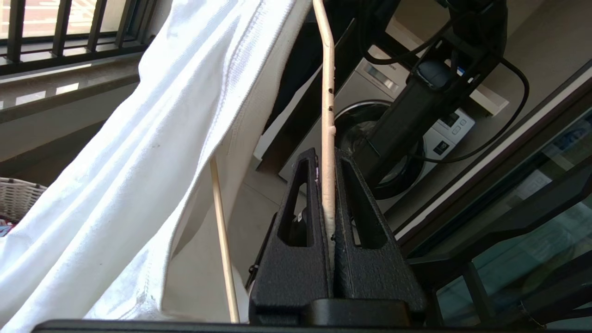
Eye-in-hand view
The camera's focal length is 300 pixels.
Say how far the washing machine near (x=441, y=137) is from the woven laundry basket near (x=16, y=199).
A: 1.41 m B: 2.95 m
A
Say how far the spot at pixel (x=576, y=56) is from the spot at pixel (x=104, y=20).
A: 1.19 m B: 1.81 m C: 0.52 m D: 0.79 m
B
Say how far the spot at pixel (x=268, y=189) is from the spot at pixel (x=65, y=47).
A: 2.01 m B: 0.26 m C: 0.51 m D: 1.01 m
D
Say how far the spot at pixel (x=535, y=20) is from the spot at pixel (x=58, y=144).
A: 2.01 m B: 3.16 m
A
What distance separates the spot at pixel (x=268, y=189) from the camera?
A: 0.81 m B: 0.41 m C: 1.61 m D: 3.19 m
C
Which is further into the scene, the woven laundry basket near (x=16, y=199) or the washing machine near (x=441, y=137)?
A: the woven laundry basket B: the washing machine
B
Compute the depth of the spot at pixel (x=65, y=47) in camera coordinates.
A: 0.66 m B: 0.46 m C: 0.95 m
C
